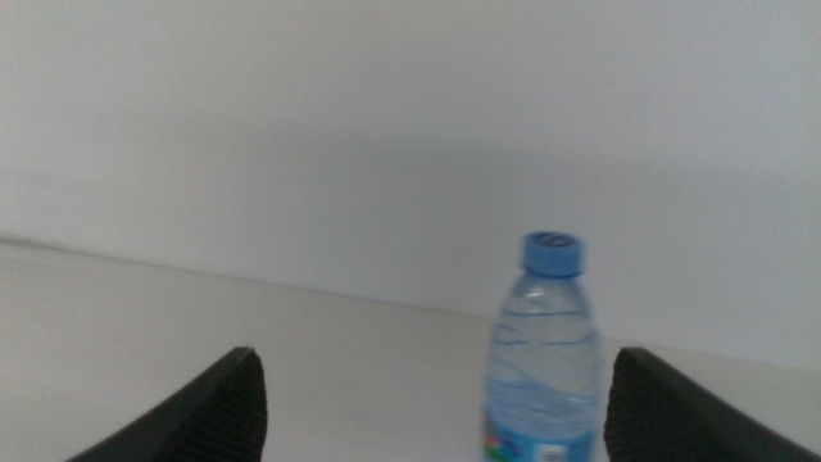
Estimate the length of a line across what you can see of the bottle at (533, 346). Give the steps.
Physical span ≈ 6.1 cm
Opposite edges: (490, 345), (599, 348)
Apparent span = √((599 − 490)² + (348 − 345)²) = 109 px
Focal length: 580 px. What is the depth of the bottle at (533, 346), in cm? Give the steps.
Depth = focal length × physical span / apparent span = 580 × 6.1 / 109 = 32.5 cm
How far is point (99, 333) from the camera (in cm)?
53.5
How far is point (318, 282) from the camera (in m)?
0.596
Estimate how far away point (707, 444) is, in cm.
8.3
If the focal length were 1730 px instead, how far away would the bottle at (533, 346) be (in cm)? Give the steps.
Depth = focal length × physical span / apparent span = 1730 × 6.1 / 109 = 96.8 cm
